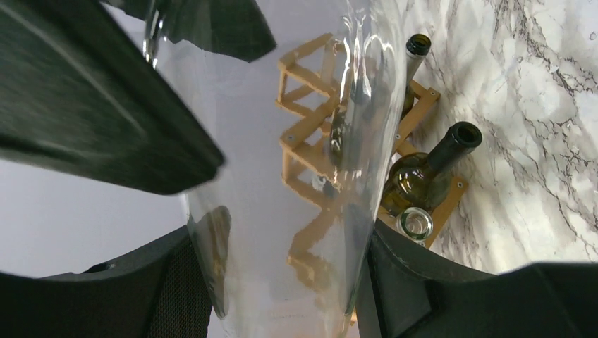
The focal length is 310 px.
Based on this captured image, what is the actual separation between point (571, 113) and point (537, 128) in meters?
0.04

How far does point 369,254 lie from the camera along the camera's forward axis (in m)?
0.09

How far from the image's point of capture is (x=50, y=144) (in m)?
0.04

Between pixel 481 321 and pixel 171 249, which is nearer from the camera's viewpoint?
pixel 481 321

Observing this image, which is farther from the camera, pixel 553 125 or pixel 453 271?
pixel 553 125

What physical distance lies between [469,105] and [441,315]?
1.366 feet

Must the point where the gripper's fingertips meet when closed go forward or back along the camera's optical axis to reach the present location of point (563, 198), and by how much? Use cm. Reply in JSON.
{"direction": "forward", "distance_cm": 12.5}

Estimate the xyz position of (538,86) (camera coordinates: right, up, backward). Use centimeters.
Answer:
(23.2, 8.4, -29.6)

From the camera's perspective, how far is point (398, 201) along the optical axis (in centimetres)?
38.2

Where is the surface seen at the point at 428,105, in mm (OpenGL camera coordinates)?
(189, 100, -455)

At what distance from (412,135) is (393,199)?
22.7cm

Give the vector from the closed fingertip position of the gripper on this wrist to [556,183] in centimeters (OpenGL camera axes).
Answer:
(24.3, 0.9, -13.1)

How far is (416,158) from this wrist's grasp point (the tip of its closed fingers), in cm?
26.5

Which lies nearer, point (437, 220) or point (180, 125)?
point (180, 125)

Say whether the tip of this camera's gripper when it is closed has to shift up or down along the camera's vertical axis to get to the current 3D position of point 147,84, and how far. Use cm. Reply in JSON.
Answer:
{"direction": "up", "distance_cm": 3.1}

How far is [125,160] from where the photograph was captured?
0.05 m

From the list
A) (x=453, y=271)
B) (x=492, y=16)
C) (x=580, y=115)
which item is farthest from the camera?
(x=492, y=16)

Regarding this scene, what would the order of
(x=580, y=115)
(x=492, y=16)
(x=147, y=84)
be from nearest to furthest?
(x=147, y=84)
(x=580, y=115)
(x=492, y=16)

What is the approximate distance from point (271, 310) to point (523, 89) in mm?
357

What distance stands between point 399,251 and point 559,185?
0.28 m

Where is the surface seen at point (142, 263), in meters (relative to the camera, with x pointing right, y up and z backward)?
(-0.041, -0.023, -0.077)

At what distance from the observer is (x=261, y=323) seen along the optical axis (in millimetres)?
77

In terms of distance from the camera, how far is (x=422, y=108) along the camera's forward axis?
451 mm

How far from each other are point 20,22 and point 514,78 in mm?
400

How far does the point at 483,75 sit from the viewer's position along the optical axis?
373 mm

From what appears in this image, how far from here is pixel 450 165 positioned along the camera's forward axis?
1.017 ft

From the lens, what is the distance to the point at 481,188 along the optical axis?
38.3 centimetres
